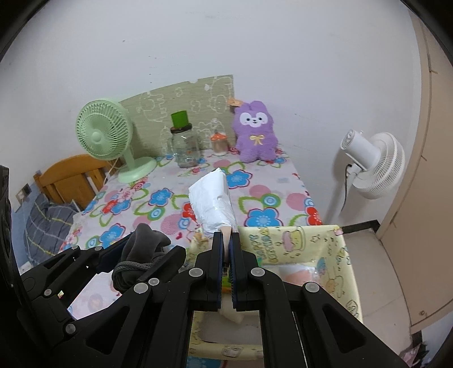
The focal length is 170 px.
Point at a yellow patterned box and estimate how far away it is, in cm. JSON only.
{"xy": [297, 249], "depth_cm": 22.1}
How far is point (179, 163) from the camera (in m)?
0.569
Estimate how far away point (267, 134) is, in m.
0.519
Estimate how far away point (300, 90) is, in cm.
52.2
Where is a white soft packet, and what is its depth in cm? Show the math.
Pixel: (209, 199)
Opposite edges: (191, 208), (230, 199)
Size in the image = sqrt((230 - 191)^2 + (208 - 199)^2) = 40 px
True size ≈ 3.3 cm
Distance from the camera = focal length * true size / size in the image = 170 * 3.3 / 40 = 14.0 cm
